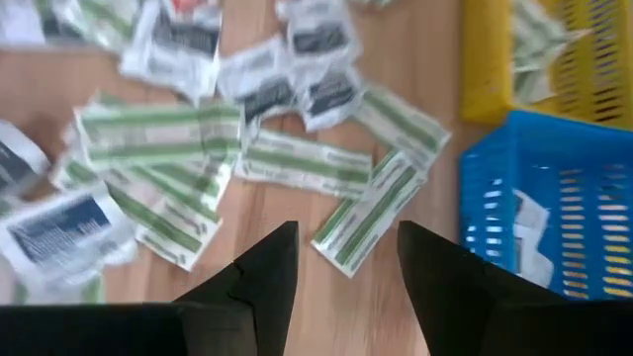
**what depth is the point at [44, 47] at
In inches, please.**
6.8

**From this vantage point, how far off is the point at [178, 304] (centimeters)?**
3.5

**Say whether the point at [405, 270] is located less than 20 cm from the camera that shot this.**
yes

